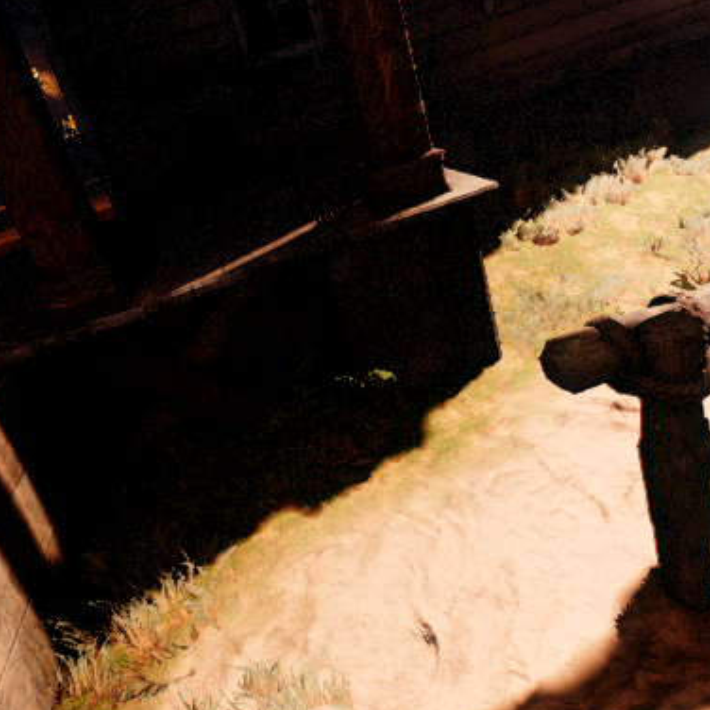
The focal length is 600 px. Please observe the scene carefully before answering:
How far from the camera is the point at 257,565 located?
8.08 ft

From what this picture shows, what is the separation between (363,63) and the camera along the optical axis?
267 cm

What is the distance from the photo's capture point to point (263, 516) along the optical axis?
2711 millimetres

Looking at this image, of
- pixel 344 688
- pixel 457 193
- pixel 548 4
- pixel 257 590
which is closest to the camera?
pixel 344 688

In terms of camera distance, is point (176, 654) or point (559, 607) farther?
point (176, 654)

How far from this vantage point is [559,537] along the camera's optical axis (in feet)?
7.32

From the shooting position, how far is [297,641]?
2111mm

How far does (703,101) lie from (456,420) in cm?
529

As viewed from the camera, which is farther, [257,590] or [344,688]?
[257,590]

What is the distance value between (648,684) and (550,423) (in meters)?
1.22

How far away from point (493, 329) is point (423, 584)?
5.03 feet

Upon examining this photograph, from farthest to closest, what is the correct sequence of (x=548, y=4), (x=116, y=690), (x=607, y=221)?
(x=548, y=4), (x=607, y=221), (x=116, y=690)

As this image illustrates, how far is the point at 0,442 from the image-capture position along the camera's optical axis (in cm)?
230

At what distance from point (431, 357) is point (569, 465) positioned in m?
0.98

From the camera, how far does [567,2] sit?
215 inches

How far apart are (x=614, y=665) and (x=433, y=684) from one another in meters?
0.51

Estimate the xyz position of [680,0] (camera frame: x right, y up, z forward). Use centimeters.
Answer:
(299, 330, 571)

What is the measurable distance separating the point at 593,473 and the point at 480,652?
894 mm

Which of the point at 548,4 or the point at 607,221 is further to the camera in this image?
the point at 548,4

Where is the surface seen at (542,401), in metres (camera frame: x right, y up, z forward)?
(0.88, -0.21, 2.96)

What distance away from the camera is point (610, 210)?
14.3ft

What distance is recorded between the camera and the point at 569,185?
15.2 ft

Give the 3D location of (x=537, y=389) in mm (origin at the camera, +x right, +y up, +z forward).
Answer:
(876, -161, 3044)
